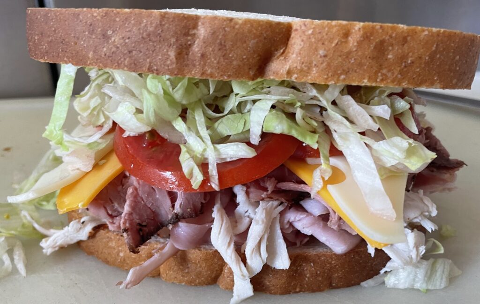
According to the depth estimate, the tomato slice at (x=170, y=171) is 7.9 in from the camera.
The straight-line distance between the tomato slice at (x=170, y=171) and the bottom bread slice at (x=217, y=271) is 1.6 in.
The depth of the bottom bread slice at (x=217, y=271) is 8.5 in.
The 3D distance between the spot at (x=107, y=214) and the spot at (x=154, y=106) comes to 1.8 in.
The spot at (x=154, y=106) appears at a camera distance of 7.8 in.
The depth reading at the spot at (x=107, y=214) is 8.6 in.
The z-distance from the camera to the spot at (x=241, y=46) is 7.3 in.
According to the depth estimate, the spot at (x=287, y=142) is 8.1 in from the camera.
